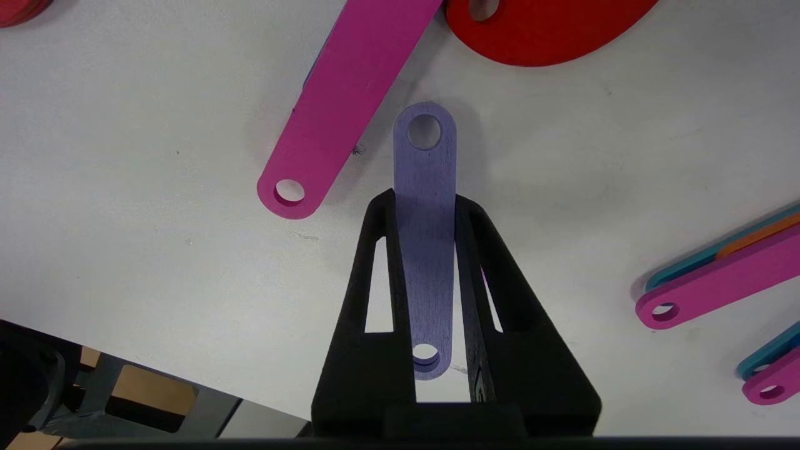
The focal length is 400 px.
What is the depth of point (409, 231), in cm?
12.0
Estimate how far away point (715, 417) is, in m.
0.205
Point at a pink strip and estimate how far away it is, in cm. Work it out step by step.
Position in the image: (376, 33)
Edges: (309, 77), (372, 115)
Size in pixels = √((372 - 309)² + (115 - 77)²) = 74 px
Actual size ≈ 1.9 cm
Distance = focal length × actual size / size in pixels = 400 × 1.9 / 74 = 10.3 cm
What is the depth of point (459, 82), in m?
0.118
